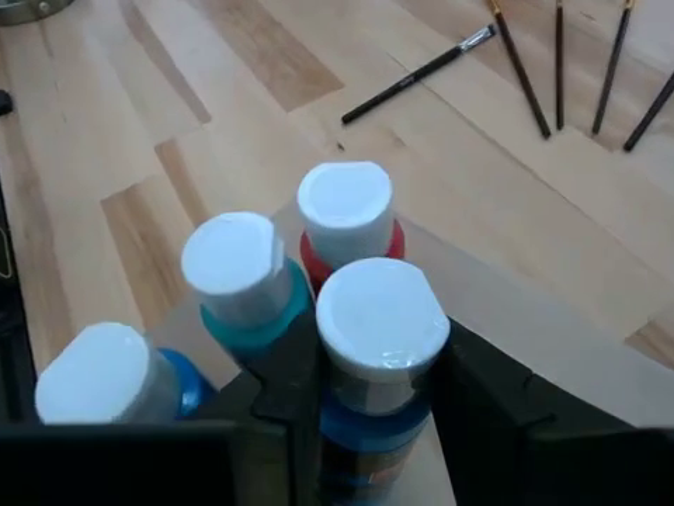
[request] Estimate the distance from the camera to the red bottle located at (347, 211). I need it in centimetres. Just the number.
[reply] 12.5
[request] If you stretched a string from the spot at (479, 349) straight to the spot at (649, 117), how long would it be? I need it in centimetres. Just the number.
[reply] 26.2
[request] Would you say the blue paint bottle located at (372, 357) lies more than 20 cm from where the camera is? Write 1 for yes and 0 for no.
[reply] 0
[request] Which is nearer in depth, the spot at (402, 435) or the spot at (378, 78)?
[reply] spot at (402, 435)
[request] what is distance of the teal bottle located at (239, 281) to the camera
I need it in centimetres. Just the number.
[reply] 11.4
